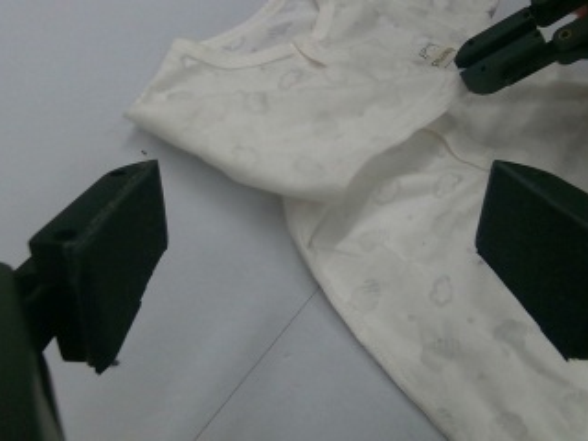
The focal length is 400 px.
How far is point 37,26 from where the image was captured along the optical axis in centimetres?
26.6

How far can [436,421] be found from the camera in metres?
0.173

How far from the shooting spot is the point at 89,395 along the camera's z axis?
0.553ft

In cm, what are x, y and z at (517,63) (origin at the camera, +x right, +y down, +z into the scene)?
(11.7, -8.3, 20.7)

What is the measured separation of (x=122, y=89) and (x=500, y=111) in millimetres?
245

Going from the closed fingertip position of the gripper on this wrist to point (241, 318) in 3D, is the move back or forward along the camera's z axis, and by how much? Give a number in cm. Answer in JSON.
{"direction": "forward", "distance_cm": 8.2}

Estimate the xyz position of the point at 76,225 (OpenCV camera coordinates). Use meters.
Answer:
(-0.040, 0.001, 0.073)

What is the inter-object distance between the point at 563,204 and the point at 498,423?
0.459 feet

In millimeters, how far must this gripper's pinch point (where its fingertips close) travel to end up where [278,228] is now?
107

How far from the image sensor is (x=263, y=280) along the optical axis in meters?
0.200

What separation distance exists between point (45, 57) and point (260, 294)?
208 millimetres

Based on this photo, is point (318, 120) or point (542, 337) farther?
point (318, 120)

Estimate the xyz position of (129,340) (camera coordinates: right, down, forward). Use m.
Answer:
(-0.074, 0.054, 0.180)

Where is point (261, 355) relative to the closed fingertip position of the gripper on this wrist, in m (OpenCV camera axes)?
(-0.020, 0.067, 0.075)

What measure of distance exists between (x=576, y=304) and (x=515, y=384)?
5.21 inches

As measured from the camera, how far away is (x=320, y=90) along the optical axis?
0.244 m

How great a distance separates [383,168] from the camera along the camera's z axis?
0.231 metres

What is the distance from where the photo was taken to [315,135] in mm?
230

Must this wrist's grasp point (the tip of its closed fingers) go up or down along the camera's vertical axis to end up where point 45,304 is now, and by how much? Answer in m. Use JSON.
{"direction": "down", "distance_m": 0.019}

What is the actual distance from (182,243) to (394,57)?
19.0 cm

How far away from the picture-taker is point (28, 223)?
0.202 metres

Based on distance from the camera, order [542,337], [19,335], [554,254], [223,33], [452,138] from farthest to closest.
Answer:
[223,33] → [452,138] → [542,337] → [554,254] → [19,335]

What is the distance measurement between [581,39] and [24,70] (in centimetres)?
30.9

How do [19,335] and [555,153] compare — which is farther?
[555,153]

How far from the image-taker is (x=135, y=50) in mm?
263

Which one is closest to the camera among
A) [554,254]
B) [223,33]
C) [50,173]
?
[554,254]

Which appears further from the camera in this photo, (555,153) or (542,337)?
(555,153)
